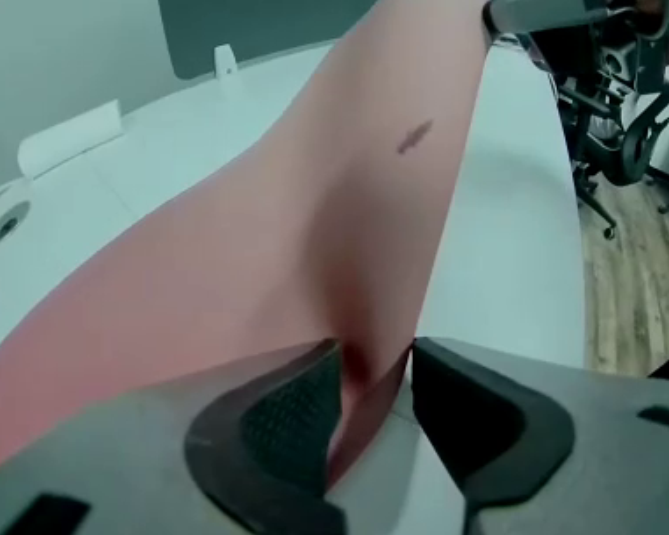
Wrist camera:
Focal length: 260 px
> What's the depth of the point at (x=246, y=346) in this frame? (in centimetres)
14.2 centimetres
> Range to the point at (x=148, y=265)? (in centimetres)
16.5 centimetres
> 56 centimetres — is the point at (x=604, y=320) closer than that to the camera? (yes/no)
No
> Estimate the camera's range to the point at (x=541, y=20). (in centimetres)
7.9 centimetres
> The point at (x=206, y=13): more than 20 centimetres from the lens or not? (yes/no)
Yes
